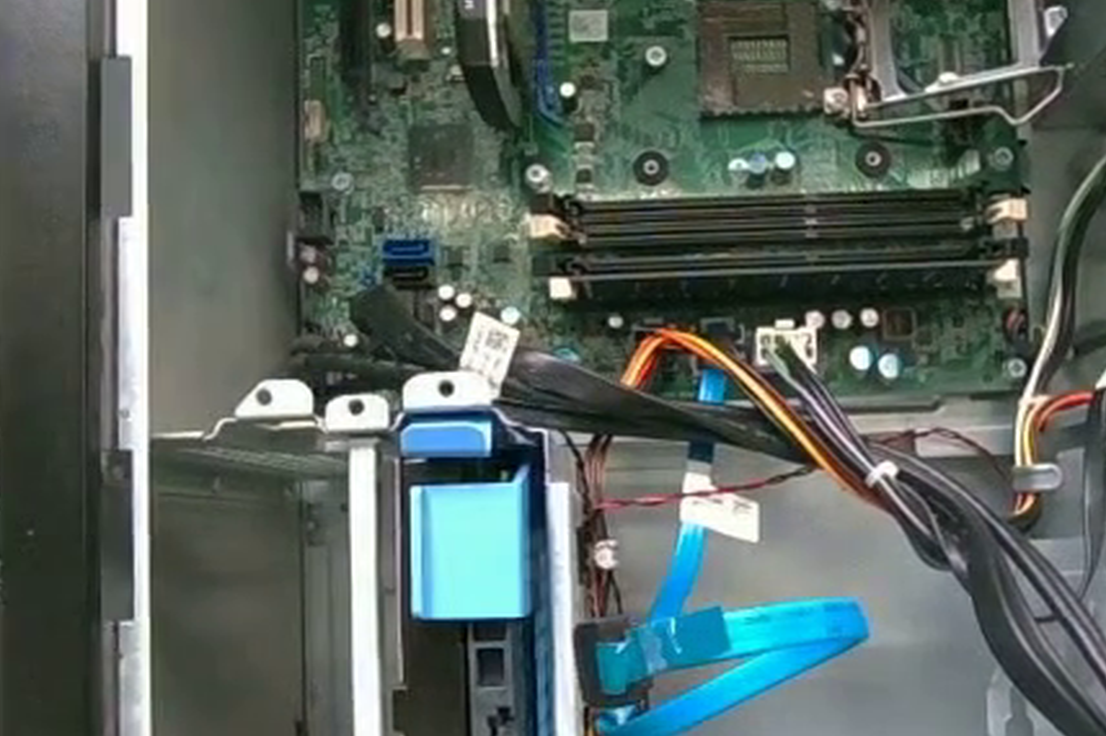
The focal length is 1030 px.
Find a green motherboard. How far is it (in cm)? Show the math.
Location: (678, 174)
Edge pixels: (303, 118), (1001, 118)
Size in pixels = 1001 - 303 = 698 px
True size: about 23.5 cm
Depth = focal length * true size / size in pixels = 1030 * 23.5 / 698 = 34.7 cm
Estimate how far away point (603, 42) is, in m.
0.350
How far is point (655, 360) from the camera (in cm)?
31.0
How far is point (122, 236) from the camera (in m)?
0.193
